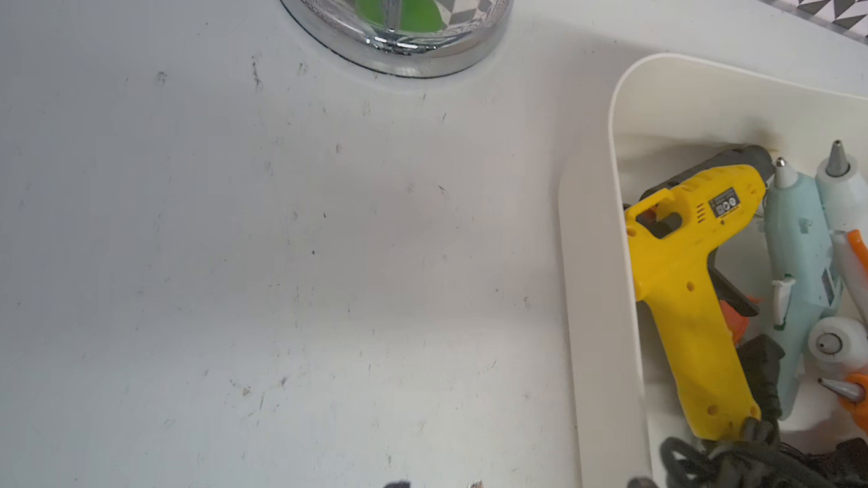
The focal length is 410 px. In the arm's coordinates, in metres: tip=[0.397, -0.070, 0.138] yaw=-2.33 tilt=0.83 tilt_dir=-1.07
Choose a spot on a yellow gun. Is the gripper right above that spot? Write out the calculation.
Yellow gun: at (715, 202)
Where the gripper would land: (402, 424)
Gap right in the picture ~ 0.158 m
Gap up in the picture ~ 0.107 m
Picture right, in the arm's axes = (cos(yaw), sin(yaw)) = (cos(-2.33), sin(-2.33)) = (-0.688, -0.725)
Picture up, in the arm's axes = (-sin(yaw), cos(yaw)) = (0.725, -0.688)
Move = gap right * picture right + gap up * picture up = 0.158 * (-0.688, -0.725) + 0.107 * (0.725, -0.688) = (-0.031, -0.188) m
Target = tip + move = (0.397, -0.070) + (-0.031, -0.188) = (0.366, -0.258) m
Length of the move = sqrt((-0.031)**2 + (-0.188)**2) = 0.191 m
Lined up (within 0.02 m)? 0.191 >= 0.02, so no
